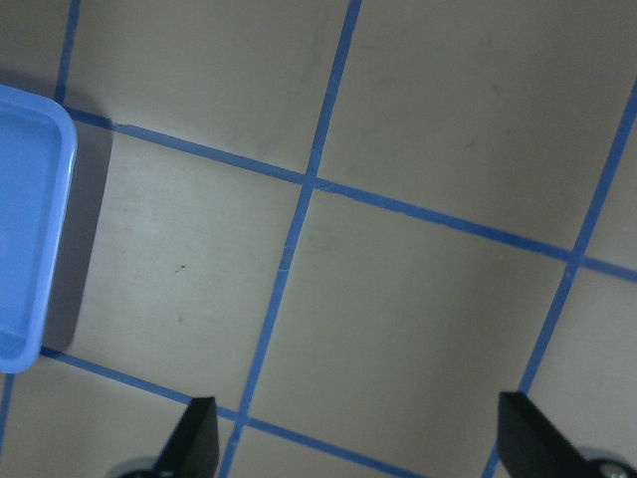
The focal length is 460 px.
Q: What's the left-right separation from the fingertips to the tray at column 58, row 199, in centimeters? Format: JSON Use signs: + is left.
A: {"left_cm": 24.5}
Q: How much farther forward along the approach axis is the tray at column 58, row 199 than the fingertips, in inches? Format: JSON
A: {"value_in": 10.1}
